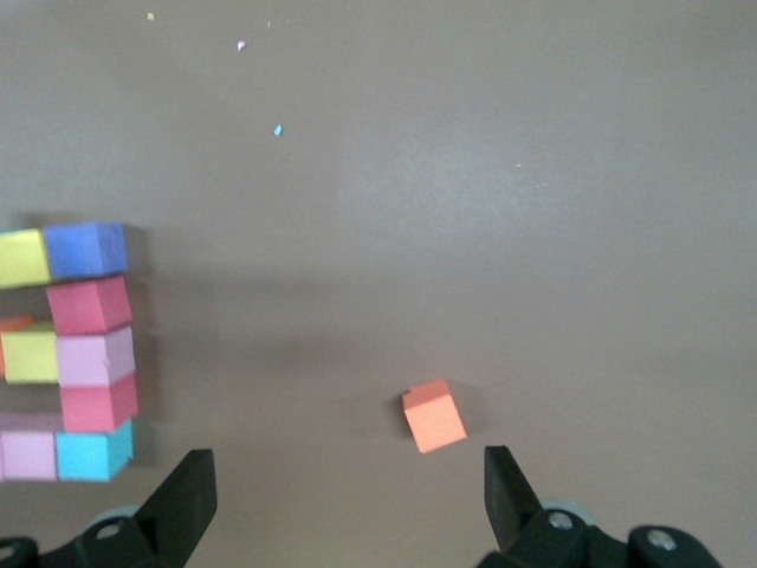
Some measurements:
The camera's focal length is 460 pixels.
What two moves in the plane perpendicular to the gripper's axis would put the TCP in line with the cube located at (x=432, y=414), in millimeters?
76mm right, then 142mm down.
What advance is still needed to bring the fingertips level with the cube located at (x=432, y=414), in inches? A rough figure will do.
~15in.
